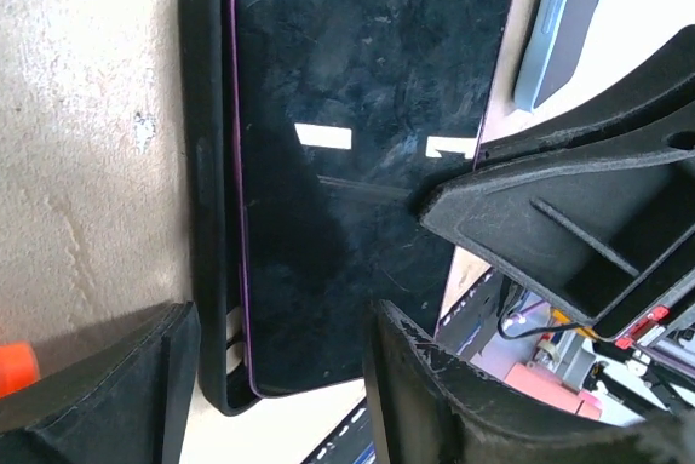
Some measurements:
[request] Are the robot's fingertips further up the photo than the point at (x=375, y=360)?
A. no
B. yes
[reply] B
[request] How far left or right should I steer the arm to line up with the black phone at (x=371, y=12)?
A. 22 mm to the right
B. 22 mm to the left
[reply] A
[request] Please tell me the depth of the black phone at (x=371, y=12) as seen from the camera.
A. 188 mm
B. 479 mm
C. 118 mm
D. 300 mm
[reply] C
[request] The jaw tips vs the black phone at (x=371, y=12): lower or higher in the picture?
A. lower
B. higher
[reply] A
